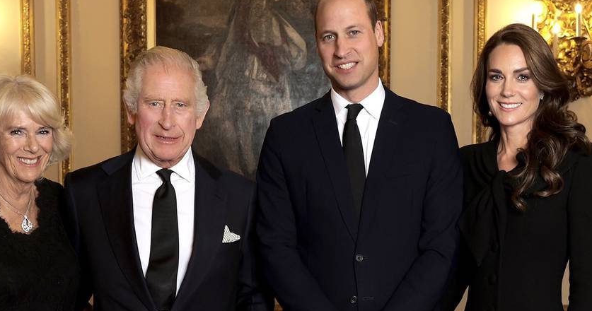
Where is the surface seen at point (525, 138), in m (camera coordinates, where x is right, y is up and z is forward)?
(0.78, 0.06, 2.54)

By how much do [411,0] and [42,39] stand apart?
9.11 feet

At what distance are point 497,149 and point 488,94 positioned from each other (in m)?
0.21

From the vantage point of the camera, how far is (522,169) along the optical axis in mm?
2450

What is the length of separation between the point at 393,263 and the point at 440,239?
0.55 feet

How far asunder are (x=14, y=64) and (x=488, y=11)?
3.53m

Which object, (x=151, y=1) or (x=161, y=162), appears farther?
(x=151, y=1)

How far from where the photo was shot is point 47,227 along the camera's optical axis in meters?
2.35

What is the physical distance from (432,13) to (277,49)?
1.20m

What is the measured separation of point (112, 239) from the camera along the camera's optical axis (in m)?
2.28

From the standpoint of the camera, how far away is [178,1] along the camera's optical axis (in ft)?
17.6

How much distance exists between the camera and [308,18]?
5.41 metres

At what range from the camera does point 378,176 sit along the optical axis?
237cm

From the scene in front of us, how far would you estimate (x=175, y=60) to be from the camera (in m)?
2.32

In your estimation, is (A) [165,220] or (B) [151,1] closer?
(A) [165,220]

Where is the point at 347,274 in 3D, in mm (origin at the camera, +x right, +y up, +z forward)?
(164, -380, 2324)

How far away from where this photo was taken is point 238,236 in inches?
94.6

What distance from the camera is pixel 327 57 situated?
8.06 ft

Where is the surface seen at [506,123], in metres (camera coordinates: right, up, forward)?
(0.71, 0.11, 2.51)

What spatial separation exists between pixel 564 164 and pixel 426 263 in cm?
55
